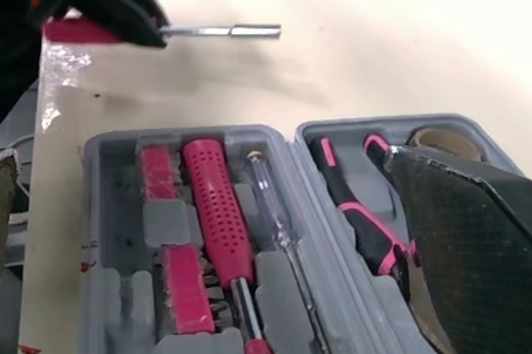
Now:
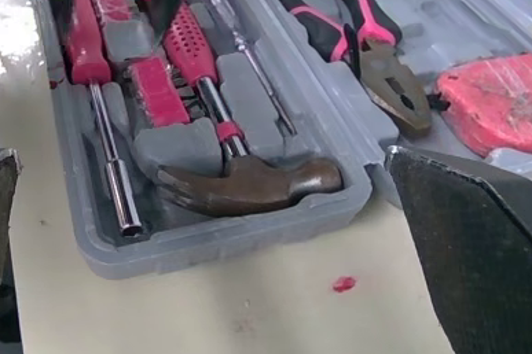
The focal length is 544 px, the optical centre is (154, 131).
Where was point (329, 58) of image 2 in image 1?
[376, 270]
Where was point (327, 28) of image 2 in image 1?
[377, 233]
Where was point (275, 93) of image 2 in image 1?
[314, 307]
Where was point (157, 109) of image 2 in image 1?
[183, 310]
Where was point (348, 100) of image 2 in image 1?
[394, 329]
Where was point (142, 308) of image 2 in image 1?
out of view
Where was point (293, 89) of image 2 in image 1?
[333, 307]
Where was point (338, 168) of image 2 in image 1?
out of view
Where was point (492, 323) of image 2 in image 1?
on the gripper
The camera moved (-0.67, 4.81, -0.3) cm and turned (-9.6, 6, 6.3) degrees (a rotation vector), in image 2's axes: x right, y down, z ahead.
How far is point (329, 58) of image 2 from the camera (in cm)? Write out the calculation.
Same point in image 1: (376, 270)
Lens distortion: small
With the camera's turn undone = (376, 270) rotated by (9.6, -6, -6.3) degrees = (316, 152)
Shift in y = 152 − 58 = 94 px
Pixels from centre = 152 − 131 = 21 px
Depth = (focal length × move down − pixels from centre × move ahead) / shift = (544 × 4.81 − 21 × (-0.3)) / 94 = (2616.64 − (-6.3)) / 94 = 2622.94 / 94 = 27.9 cm
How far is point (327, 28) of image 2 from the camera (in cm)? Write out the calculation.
Same point in image 1: (377, 233)
Lens distortion: small
With the camera's turn undone = (377, 233) rotated by (9.6, -6, -6.3) degrees = (315, 118)
Shift in y = 118 − 28 = 90 px
Pixels from centre = 118 − 131 = -13 px
Depth = (focal length × move down − pixels from centre × move ahead) / shift = (544 × 4.81 − (-13) × (-0.3)) / 90 = (2616.64 − 3.9) / 90 = 2612.74 / 90 = 29.0 cm
